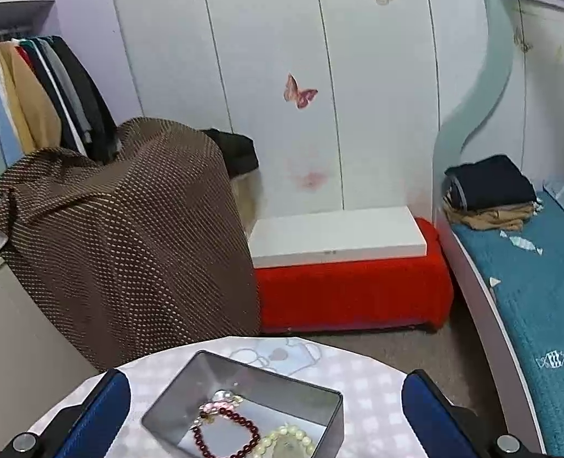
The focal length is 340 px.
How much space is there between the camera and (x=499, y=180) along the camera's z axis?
38.62 inches

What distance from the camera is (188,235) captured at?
790 millimetres

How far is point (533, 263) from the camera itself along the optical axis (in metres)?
0.802

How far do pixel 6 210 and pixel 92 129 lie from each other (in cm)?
50.2

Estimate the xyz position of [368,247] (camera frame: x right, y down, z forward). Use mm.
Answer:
(284, 58, 1093)

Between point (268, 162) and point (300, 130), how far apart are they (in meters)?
0.181

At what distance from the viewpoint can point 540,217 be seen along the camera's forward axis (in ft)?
3.277

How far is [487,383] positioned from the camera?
91.9cm

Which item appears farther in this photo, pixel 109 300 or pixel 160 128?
pixel 160 128

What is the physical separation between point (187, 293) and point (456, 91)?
3.775 feet

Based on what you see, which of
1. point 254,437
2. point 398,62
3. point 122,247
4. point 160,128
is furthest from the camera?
point 398,62

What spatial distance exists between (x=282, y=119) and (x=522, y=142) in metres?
0.979

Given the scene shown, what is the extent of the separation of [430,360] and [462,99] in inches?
38.38

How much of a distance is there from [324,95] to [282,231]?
53.9 centimetres

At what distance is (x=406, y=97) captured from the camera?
1126mm

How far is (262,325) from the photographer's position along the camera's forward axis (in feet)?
4.035

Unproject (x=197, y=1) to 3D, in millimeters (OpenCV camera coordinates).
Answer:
(-295, -864, 1025)

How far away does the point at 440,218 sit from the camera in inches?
48.07

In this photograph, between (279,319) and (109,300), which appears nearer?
(109,300)

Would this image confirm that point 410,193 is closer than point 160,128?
No

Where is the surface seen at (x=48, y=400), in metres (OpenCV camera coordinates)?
(-0.690, 0.479, 0.723)

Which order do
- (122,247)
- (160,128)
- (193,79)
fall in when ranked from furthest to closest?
(193,79) → (160,128) → (122,247)

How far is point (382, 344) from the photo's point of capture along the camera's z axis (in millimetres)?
1183
